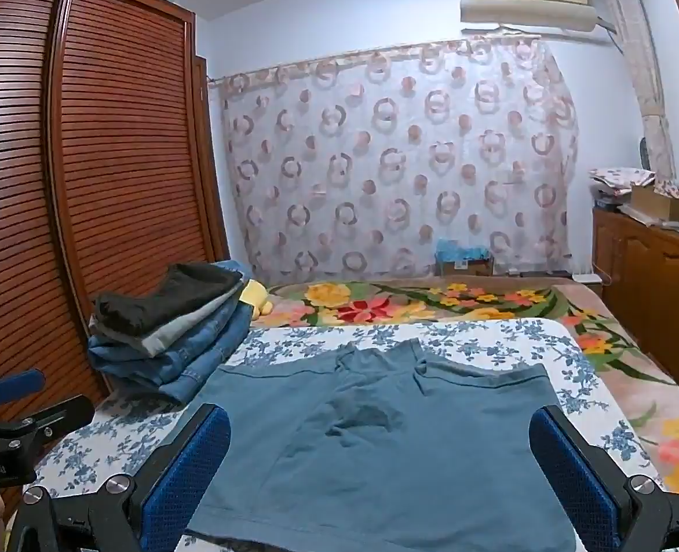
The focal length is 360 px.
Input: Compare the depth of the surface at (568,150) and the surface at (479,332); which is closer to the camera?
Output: the surface at (479,332)
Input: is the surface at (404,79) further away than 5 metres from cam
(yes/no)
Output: no
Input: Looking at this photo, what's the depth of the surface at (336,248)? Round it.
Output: 2.3 metres
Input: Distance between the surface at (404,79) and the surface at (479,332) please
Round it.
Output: 2.0 metres
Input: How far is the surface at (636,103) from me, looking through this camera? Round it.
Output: 1.5 metres
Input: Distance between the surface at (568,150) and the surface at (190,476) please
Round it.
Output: 2.3 metres
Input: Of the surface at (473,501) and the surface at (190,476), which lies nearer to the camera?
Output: the surface at (190,476)
